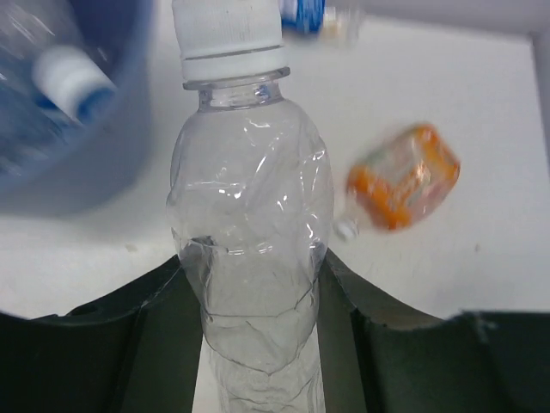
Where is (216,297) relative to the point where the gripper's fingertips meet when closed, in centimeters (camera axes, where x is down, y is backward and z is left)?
(1.5, 2.5, 1.6)

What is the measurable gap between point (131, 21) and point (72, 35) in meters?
0.032

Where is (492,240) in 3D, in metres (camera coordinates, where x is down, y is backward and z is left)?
(0.050, -0.553, -0.363)

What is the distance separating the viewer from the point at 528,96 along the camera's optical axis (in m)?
0.612

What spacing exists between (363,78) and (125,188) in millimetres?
385

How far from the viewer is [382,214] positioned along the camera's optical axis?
447mm

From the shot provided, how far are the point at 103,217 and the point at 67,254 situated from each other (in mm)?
58

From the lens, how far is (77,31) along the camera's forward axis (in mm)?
187

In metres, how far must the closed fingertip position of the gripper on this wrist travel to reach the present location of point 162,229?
0.306

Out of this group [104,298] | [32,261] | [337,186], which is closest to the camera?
[104,298]

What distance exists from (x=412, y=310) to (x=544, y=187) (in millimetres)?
689

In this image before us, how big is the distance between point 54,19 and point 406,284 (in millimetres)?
500

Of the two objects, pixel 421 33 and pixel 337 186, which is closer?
pixel 337 186

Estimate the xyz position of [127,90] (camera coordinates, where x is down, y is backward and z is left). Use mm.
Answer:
(-65, -183, 79)

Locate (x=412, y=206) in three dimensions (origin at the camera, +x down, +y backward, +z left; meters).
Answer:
(-0.005, -0.461, -0.191)

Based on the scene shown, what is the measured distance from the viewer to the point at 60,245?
39.4 centimetres

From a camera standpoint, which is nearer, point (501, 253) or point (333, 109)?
point (333, 109)

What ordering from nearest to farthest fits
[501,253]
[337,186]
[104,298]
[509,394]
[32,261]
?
[509,394]
[104,298]
[32,261]
[337,186]
[501,253]

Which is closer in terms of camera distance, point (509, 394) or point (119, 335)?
point (509, 394)

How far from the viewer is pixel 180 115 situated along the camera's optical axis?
17.60 inches

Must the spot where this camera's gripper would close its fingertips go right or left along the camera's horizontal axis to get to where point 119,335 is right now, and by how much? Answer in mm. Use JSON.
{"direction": "left", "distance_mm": 22}

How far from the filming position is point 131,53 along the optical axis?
0.175 m

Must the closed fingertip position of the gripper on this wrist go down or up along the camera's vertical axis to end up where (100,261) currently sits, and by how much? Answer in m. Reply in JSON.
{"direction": "down", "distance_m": 0.045}

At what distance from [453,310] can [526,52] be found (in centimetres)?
50.1

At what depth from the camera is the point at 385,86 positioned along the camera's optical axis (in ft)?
1.749

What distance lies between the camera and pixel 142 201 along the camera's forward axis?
0.422 m

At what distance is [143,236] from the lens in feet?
1.373
